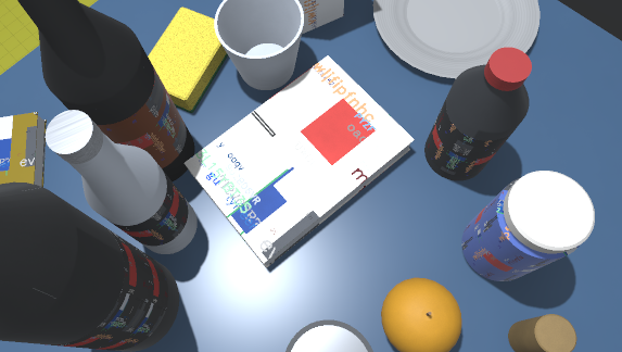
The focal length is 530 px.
Is point (559, 240) or the bottle seen at (25, 268) the nearer one?
=> bottle seen at (25, 268)
distance from camera to point (151, 141), in inches? Leave out the unit.
=> 18.1
Please tell me whether point (353, 189) or the cylinder seen at (543, 337) is farther from the camera.
=> point (353, 189)
